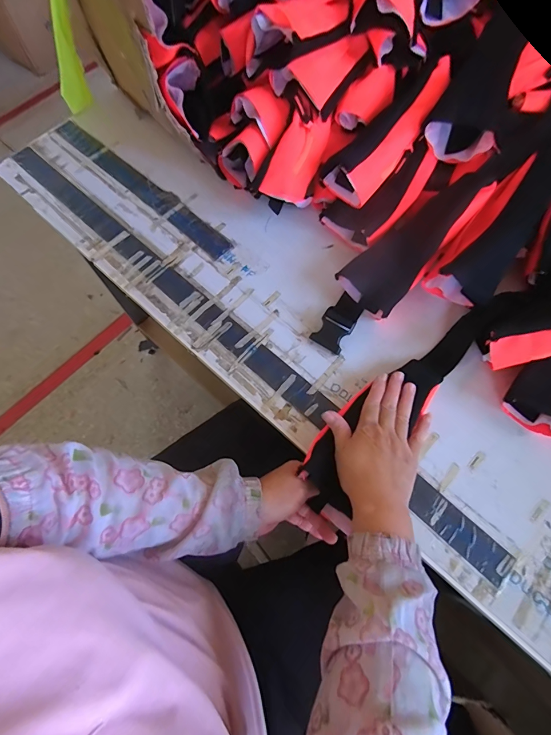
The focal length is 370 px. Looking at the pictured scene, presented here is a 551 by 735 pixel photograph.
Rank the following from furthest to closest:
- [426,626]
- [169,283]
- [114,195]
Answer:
[114,195] > [169,283] > [426,626]

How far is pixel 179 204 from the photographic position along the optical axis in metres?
0.61

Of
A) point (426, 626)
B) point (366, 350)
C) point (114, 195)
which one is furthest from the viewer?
point (114, 195)

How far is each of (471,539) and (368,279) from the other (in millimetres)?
349

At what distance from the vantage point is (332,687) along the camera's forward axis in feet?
0.92

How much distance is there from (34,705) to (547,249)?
2.074 ft

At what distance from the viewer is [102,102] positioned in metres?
0.70

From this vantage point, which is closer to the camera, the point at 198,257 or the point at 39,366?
the point at 198,257

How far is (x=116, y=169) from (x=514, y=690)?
57.53 inches

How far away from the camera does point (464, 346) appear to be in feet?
1.56

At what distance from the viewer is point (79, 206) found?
62.4 cm

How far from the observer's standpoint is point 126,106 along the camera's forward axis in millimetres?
687

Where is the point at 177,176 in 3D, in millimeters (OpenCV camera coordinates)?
(-168, -327, 628)

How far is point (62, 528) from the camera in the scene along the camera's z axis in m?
0.31

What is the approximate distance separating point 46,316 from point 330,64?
1.28 metres

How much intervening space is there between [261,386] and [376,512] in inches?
8.42

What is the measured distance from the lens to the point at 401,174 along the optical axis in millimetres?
524

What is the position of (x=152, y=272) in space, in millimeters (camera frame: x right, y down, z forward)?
(-189, -147, 564)

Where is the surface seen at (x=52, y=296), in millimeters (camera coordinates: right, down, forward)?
(-851, -269, 1392)

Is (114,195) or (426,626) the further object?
(114,195)

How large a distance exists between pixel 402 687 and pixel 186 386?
42.49 inches

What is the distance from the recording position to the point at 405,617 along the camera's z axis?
0.934 feet

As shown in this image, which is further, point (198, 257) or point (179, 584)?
point (198, 257)
